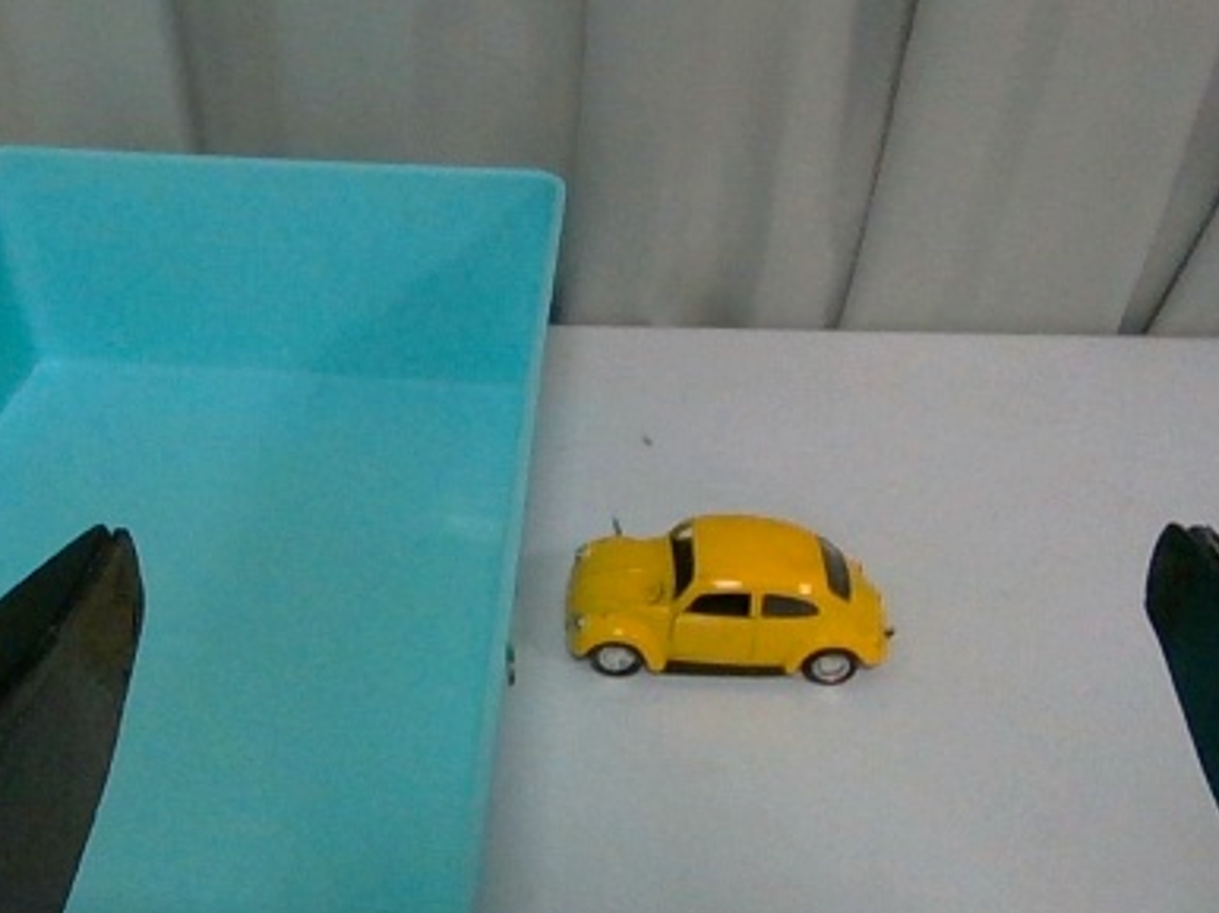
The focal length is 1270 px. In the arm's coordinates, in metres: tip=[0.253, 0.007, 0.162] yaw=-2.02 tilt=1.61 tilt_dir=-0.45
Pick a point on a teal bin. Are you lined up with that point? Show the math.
Teal bin: pixel (263, 178)
Where the gripper would land if it went straight down: below the picture
Offset right in the picture ~ -0.105 m
Offset up in the picture ~ 0.379 m
Picture right, in the arm's axes = (cos(yaw), sin(yaw)) = (cos(-2.02), sin(-2.02)) = (-0.434, -0.901)
Picture up, in the arm's axes = (-sin(yaw), cos(yaw)) = (0.901, -0.434)
Move = offset right * picture right + offset up * picture up = -0.105 * (-0.434, -0.901) + 0.379 * (0.901, -0.434) = (0.387, -0.070) m
Target = tip + move = (0.253, 0.007) + (0.387, -0.070) = (0.640, -0.063) m
Length of the move = sqrt(0.387**2 + (-0.070)**2) = 0.393 m
Lined up (within 0.02 m)? 0.393 >= 0.02, so no
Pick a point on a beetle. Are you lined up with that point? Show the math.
Beetle: pixel (731, 598)
Where the gripper would land if it went straight down: below the picture
Offset right in the picture ~ 0.065 m
Offset up in the picture ~ 0.225 m
Picture right, in the arm's axes = (cos(yaw), sin(yaw)) = (cos(-2.02), sin(-2.02)) = (-0.434, -0.901)
Picture up, in the arm's axes = (-sin(yaw), cos(yaw)) = (0.901, -0.434)
Move = offset right * picture right + offset up * picture up = 0.065 * (-0.434, -0.901) + 0.225 * (0.901, -0.434) = (0.175, -0.156) m
Target = tip + move = (0.253, 0.007) + (0.175, -0.156) = (0.428, -0.149) m
Length of the move = sqrt(0.175**2 + (-0.156)**2) = 0.234 m
Lined up (within 0.02 m)? 0.234 >= 0.02, so no
